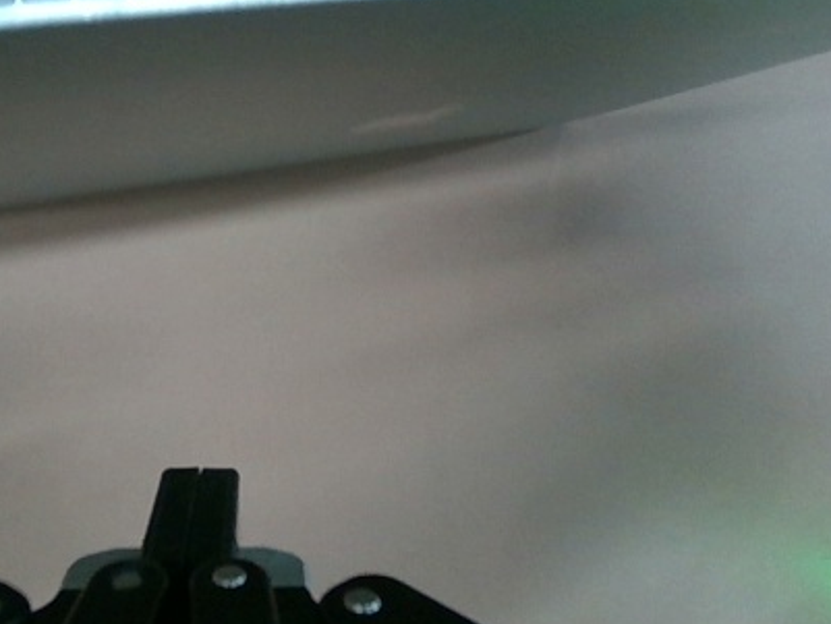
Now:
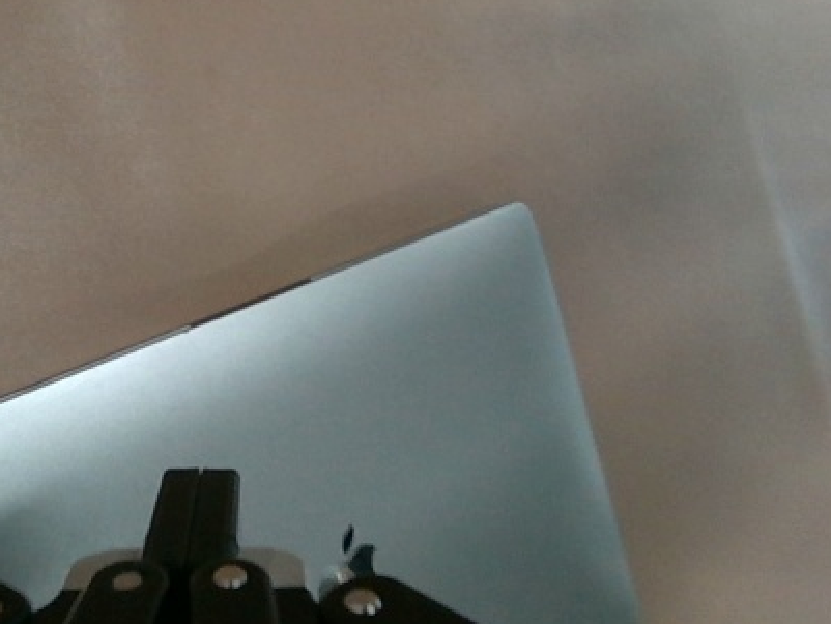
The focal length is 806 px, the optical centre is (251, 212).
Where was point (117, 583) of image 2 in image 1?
on the gripper
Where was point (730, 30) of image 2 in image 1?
out of view
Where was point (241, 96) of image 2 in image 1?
out of view
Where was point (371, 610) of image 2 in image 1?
on the gripper
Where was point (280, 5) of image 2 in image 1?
out of view
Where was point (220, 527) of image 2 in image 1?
on the gripper
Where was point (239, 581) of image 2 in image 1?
on the gripper
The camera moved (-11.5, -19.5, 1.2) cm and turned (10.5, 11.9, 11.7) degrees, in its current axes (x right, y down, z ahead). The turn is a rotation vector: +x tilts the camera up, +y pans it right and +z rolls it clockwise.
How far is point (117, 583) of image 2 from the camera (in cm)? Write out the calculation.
In image 1: it moves with the camera, so can't triangulate
Depth by eye: about 11.7 cm
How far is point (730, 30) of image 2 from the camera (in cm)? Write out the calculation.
In image 1: out of view, so can't triangulate
Depth by eye: about 48.4 cm
